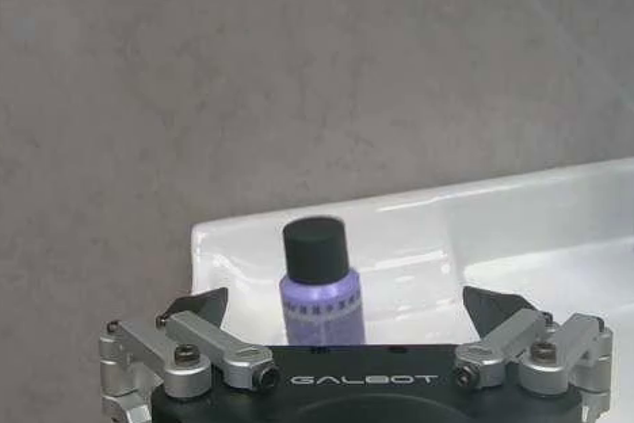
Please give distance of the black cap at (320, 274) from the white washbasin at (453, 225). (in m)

Around 0.181 m

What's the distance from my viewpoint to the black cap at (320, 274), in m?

Around 0.249 m

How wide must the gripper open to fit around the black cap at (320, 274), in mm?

Around 34 mm

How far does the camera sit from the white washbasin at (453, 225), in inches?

Around 15.3 in

